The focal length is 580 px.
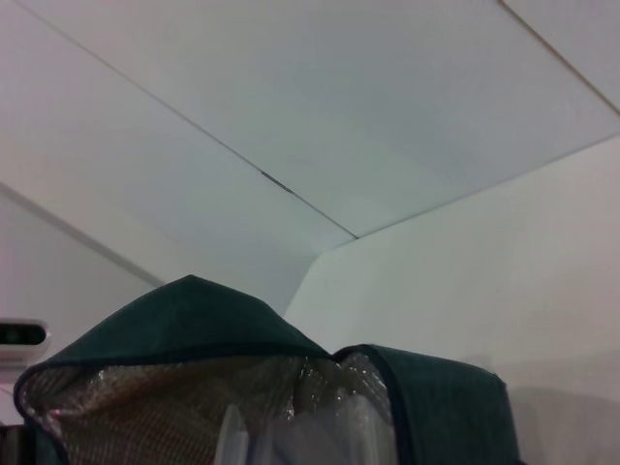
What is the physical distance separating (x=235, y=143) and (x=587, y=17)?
354mm

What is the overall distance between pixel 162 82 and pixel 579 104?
366mm

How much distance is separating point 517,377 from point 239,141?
14.16 inches

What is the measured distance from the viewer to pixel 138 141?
26.93 inches

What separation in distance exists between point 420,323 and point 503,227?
10.4 centimetres

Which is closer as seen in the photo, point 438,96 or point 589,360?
point 589,360

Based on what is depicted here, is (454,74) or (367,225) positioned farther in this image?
(367,225)

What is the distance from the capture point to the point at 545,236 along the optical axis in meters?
0.424

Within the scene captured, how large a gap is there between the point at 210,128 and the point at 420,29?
268mm

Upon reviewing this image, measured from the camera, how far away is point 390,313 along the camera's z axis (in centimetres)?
54.5

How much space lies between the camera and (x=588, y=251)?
380 millimetres

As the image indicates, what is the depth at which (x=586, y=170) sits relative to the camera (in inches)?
16.87

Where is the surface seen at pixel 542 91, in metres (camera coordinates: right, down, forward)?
(0.158, -0.100, 0.413)

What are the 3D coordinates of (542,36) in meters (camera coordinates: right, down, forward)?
(0.143, -0.125, 0.375)

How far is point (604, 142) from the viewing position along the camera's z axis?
1.406ft

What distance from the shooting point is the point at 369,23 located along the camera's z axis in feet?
1.346

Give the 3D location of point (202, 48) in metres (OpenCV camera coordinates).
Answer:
(-0.095, -0.155, 0.494)

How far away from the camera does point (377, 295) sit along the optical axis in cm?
58.6

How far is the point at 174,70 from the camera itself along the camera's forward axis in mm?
536

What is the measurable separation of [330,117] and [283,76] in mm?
56

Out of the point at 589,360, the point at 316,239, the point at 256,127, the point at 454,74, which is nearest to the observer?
the point at 589,360

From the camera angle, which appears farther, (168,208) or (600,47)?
(168,208)

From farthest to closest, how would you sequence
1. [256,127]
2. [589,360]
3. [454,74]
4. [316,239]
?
[316,239]
[256,127]
[454,74]
[589,360]
